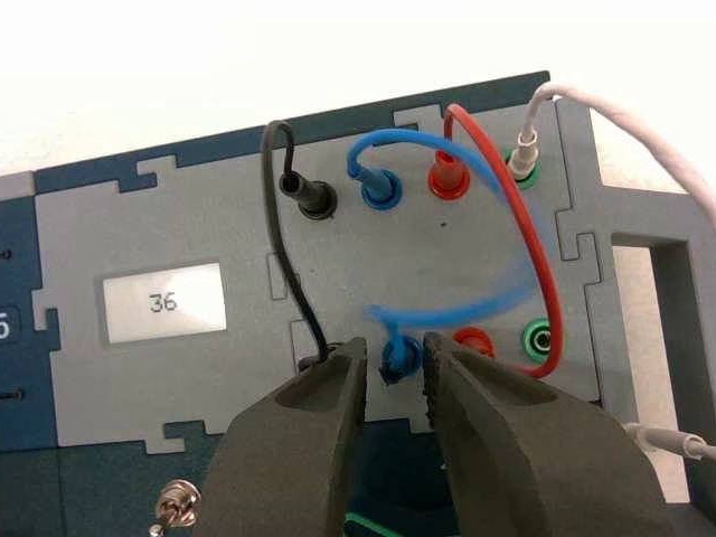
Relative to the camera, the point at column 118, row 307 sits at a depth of 18 cm.
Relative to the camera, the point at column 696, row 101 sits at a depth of 18 cm.
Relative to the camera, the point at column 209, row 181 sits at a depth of 18 cm.
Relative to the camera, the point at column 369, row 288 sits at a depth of 16 cm.
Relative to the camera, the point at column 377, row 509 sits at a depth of 15 cm.
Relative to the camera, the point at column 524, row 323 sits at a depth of 15 cm.
